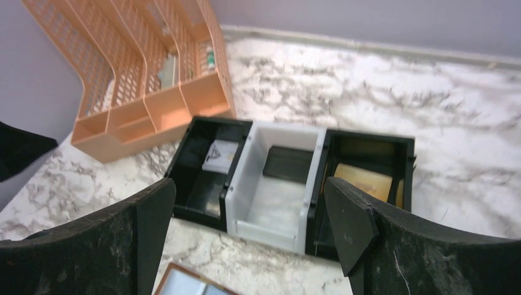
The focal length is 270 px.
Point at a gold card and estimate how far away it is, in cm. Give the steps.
Location: (365, 180)
Edge pixels: (334, 174), (389, 189)
Size in the image = √((389 - 334)² + (189 - 174)²) = 57 px
Real size ≈ 8.5 cm
Distance from the camera = focal length × real size / size in the image = 270 × 8.5 / 57 = 40.3 cm
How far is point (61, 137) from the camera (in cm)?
70.2
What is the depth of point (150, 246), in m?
0.115
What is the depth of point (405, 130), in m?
0.452
